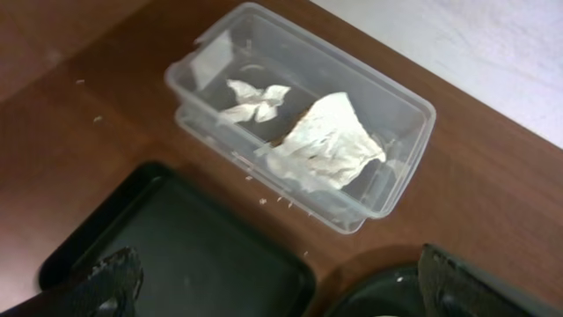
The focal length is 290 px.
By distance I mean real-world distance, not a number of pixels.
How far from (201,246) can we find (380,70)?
436 millimetres

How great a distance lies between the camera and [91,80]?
459mm

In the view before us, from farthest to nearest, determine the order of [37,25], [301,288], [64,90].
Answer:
[37,25]
[64,90]
[301,288]

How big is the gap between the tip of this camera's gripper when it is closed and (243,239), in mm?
302

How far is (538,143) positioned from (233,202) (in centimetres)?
54.8

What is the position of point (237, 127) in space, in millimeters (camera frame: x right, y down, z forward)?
(-54, -39, 348)

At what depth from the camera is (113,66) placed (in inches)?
18.70

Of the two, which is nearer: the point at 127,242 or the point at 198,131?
the point at 127,242

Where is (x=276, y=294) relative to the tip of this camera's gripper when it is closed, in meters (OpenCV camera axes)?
(-0.006, 0.138, 0.265)

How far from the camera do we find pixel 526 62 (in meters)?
0.445

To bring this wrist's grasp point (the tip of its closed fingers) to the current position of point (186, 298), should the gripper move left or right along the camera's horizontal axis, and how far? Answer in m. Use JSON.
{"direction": "left", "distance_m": 0.117}

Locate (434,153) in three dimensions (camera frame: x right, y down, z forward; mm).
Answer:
(254, -9, 476)

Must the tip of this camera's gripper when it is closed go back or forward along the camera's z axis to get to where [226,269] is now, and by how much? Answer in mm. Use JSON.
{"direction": "forward", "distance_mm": 271}

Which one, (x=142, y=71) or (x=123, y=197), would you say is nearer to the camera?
(x=123, y=197)

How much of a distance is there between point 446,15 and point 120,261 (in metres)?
0.560

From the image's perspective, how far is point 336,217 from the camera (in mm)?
406

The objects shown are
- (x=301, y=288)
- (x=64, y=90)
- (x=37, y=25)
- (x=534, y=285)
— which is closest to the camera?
(x=301, y=288)

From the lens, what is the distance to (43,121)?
1.389 feet

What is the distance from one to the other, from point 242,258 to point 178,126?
0.730ft

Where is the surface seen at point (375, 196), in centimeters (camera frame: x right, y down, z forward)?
(13.5, 5.5, 41.5)

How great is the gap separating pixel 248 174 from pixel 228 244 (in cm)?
10.2

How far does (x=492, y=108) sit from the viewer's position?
1.736ft

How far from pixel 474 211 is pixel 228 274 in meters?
0.382

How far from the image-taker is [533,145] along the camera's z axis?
1.661 ft

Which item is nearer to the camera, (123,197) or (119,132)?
(123,197)

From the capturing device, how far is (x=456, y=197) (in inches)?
17.61

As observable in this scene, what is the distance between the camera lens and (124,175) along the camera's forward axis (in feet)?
1.322
